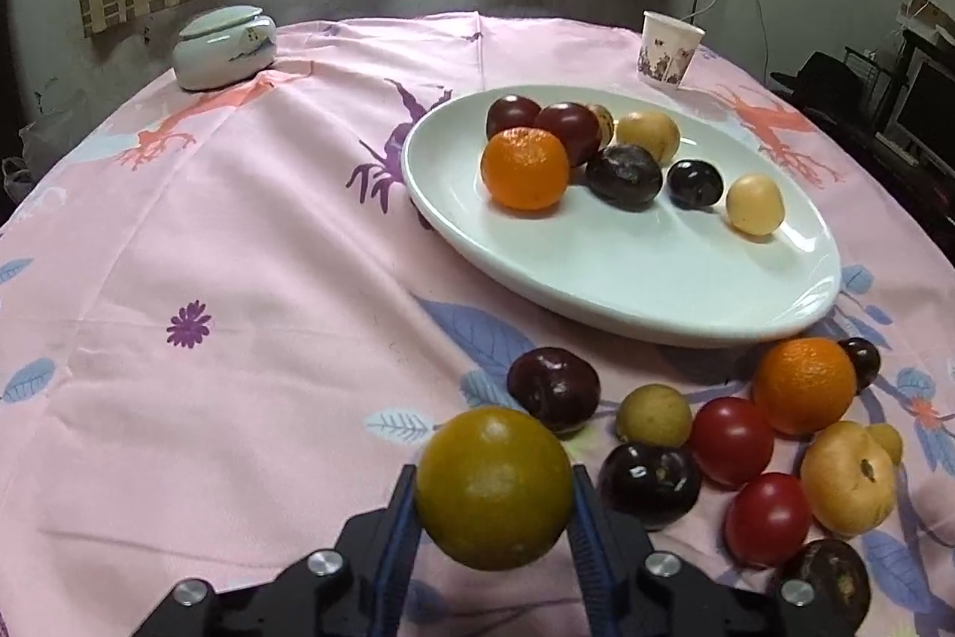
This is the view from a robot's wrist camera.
Distance to the camera of the olive-green round fruit at (494, 488), compared with the white oval plate at (644, 286): closer.
For the olive-green round fruit at (494, 488) to get to the white oval plate at (644, 286), it must be dragged across the image to the right.
Toward the olive-green round fruit at (494, 488), the white oval plate at (644, 286) must move in the image in this vertical direction: down.
